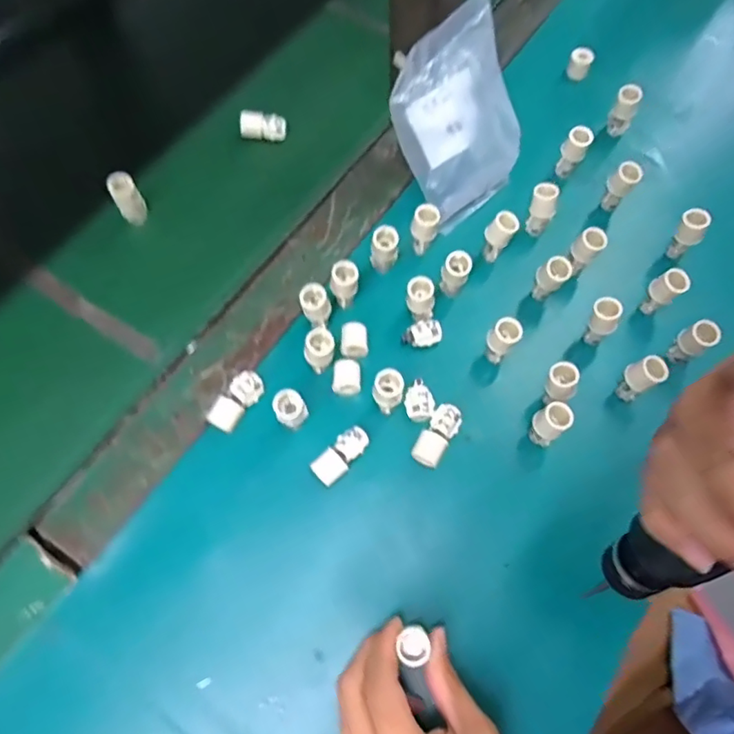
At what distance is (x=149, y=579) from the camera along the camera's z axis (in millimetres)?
350

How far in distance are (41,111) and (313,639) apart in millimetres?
658

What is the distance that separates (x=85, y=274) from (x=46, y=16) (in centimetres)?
35.6

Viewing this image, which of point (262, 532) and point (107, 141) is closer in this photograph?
point (262, 532)

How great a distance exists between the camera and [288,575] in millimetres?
351

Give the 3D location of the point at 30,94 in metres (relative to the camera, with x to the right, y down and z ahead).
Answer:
(-0.382, -0.309, 0.641)

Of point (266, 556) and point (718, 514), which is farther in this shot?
point (266, 556)

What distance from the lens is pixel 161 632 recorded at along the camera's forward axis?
33.9 centimetres

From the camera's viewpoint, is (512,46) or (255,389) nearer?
(255,389)

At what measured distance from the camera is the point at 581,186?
48.9 cm

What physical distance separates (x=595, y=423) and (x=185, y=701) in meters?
0.326

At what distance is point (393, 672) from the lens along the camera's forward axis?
0.950ft

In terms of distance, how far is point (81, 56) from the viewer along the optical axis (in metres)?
0.664

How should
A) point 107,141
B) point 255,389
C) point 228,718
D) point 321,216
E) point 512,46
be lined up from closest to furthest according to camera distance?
point 228,718 < point 255,389 < point 321,216 < point 512,46 < point 107,141

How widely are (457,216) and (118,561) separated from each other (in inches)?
14.22

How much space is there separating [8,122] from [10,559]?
1.667 ft

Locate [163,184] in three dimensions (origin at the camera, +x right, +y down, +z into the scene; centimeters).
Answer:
(-18.4, -16.5, 50.8)

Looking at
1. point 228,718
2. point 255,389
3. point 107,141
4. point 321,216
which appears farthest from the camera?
point 107,141

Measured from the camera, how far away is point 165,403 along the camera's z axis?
39.9cm

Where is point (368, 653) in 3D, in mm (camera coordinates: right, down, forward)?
(1, 159, 303)

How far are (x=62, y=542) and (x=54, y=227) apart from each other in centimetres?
45.9

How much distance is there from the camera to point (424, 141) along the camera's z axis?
438 millimetres

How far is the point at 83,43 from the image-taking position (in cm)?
66.0
